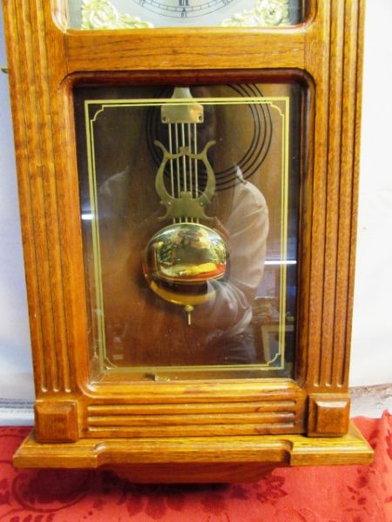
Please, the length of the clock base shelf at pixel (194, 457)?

34.5 centimeters

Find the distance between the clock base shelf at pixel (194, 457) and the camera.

66.4 centimeters

